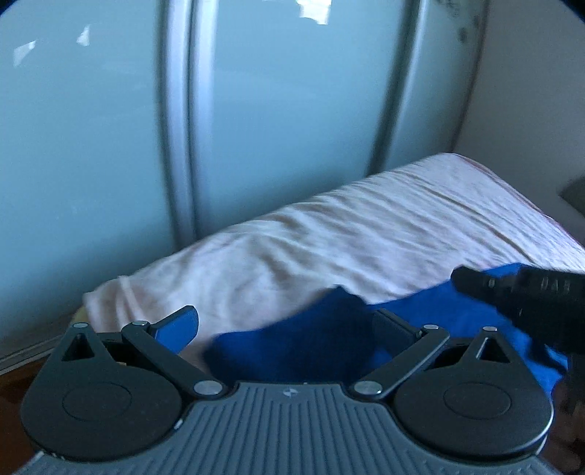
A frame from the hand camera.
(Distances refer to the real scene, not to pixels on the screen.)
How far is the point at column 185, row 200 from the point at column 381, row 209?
Best guess: 43.9 cm.
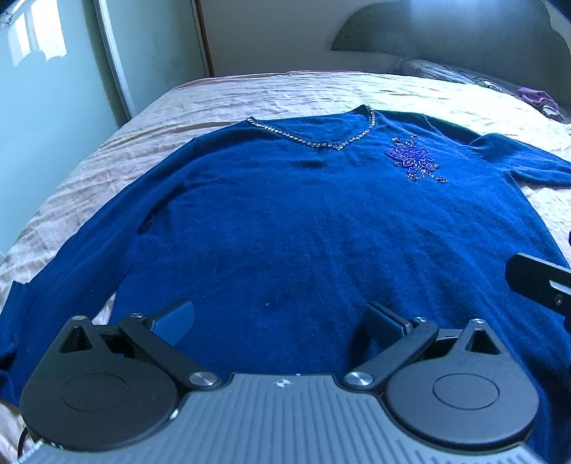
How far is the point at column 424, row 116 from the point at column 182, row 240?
Best guess: 38.2 cm.
